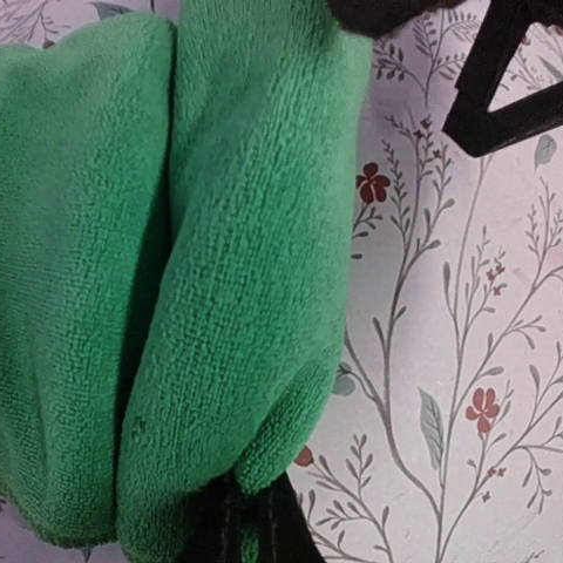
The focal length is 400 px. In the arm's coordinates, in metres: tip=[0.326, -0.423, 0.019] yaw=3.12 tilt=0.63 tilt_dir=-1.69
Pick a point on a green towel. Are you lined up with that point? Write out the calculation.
Green towel: at (34, 211)
Going straight down, the gripper lands at: (250, 478)
Offset right in the picture ≈ -0.058 m
Offset up in the picture ≈ 0.068 m
Picture right, in the arm's axes = (cos(yaw), sin(yaw)) = (cos(3.12), sin(3.12)) = (-1.000, 0.022)
Picture up, in the arm's axes = (-sin(yaw), cos(yaw)) = (-0.022, -1.000)
Move = offset right × picture right + offset up × picture up = -0.058 × (-1.000, 0.022) + 0.068 × (-0.022, -1.000) = (0.057, -0.069) m
New position = tip + move = (0.326, -0.423) + (0.057, -0.069) = (0.383, -0.492) m
Length of the move = √(0.057² + (-0.069)²) = 0.089 m
Lined up (within 0.02 m)? 0.089 ≥ 0.02, so no
